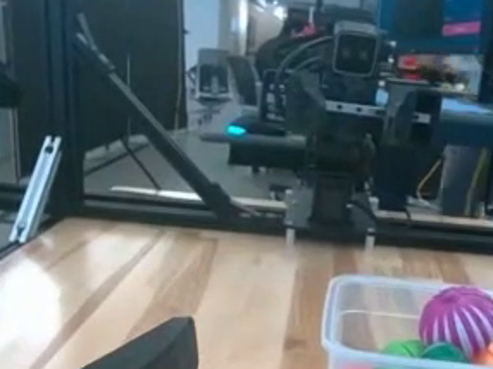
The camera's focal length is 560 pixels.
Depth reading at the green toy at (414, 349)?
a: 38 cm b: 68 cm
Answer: a
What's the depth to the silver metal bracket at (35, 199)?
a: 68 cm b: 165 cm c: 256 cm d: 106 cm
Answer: a
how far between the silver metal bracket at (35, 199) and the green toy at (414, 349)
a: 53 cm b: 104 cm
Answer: a
